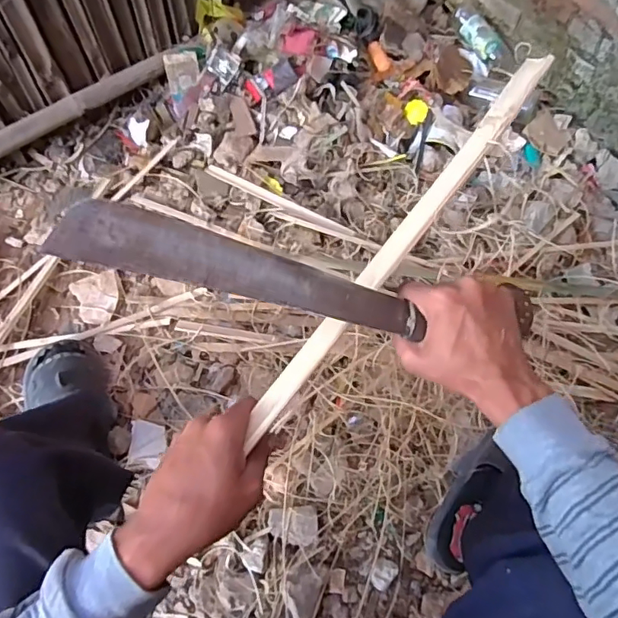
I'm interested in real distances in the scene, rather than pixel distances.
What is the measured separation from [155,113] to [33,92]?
25.8 cm

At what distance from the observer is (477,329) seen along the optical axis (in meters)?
0.415

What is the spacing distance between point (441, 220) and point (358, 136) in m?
0.277

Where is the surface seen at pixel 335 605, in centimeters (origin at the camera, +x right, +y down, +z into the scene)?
(4.3, 48.8, 87.2)

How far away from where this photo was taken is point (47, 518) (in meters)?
0.458

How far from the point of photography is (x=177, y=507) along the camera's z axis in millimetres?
367

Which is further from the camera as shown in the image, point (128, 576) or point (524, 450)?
point (524, 450)

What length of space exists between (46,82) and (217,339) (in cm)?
67.7

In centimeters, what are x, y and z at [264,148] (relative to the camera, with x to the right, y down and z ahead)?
(-10.3, -37.0, 122.2)

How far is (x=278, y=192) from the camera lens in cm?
119.1

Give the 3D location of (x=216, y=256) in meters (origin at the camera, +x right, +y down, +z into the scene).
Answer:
(-0.066, -0.038, 0.380)

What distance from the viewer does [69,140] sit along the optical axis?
48.62 inches

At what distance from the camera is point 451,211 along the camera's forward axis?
112.7 cm

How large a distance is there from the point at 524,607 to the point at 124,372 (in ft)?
2.594

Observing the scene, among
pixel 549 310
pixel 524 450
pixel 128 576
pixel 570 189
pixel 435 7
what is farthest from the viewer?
pixel 435 7

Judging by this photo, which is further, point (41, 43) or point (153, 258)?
point (41, 43)

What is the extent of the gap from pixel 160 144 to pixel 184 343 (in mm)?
500

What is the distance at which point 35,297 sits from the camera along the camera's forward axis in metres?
1.080

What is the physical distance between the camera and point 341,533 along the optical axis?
0.893m

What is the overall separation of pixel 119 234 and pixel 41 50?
97.4cm

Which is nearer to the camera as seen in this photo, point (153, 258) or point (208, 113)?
point (153, 258)

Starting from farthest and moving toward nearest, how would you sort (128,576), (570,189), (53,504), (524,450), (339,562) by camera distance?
(570,189), (339,562), (53,504), (524,450), (128,576)

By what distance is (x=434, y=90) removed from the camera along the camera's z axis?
126.3 cm
